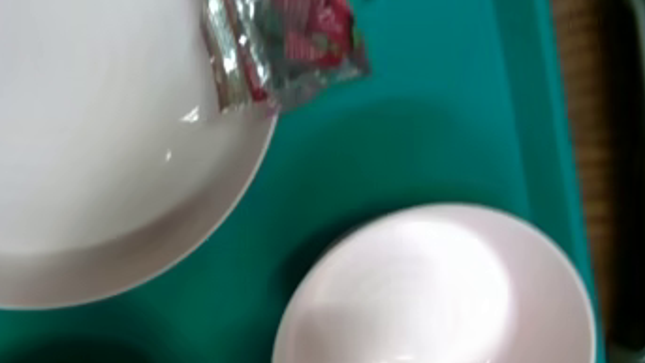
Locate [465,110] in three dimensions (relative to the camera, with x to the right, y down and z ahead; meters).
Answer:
(0.058, -0.028, 0.247)

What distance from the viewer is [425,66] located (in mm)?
243

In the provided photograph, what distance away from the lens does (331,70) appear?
21.0cm

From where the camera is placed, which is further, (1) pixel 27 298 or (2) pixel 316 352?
(2) pixel 316 352

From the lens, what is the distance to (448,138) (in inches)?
9.78

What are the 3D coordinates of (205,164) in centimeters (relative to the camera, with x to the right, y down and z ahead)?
(-4.5, -0.6, 23.6)

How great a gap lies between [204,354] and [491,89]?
0.527 feet

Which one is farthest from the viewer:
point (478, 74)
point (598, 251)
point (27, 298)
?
point (598, 251)

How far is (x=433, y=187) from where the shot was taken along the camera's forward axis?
0.251 meters

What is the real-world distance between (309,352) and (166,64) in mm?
126

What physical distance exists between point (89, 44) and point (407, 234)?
141 mm

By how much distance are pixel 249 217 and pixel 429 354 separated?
0.099 meters

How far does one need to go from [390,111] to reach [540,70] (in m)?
0.060

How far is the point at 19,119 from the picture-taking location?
22.9cm

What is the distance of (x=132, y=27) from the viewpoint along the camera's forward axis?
227 mm

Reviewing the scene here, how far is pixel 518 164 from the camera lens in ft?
0.831

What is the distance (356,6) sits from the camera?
9.40 inches

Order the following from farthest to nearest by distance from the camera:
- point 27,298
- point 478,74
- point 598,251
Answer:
point 598,251
point 478,74
point 27,298

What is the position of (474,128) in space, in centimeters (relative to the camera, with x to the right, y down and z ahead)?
(6.2, -2.1, 24.9)

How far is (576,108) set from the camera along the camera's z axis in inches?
10.08

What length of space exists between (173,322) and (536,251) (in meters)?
0.146

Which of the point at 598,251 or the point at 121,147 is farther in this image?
the point at 598,251

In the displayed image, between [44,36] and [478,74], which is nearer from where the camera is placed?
[44,36]
